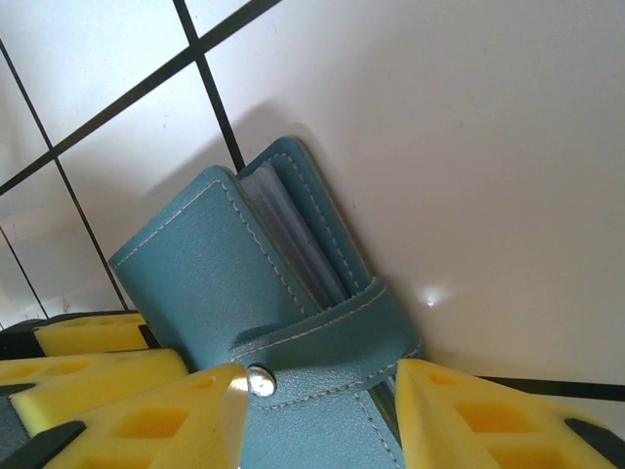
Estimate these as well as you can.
Which sits closer to the camera, pixel 145,279 or pixel 576,237, in this frame?
Options: pixel 145,279 | pixel 576,237
pixel 576,237
Depth check: is pixel 353,441 in front of pixel 43,272 from the camera's point of view?
Options: No | Yes
Yes
How far off is the holder at 190,259 from whoever took this picture?
Options: 102 millimetres | 59 millimetres | 34 millimetres | 20 millimetres
102 millimetres
How far is pixel 413,119 from where the picture was taken?
Options: 24 millimetres | 79 millimetres | 44 millimetres
79 millimetres
Depth-wise, pixel 45,28 or pixel 528,277: which comes first?
Options: pixel 45,28 | pixel 528,277
pixel 528,277
Estimate how far pixel 43,272 lies from pixel 528,277 in the physical scene.
Options: 131 millimetres | 236 millimetres
236 millimetres
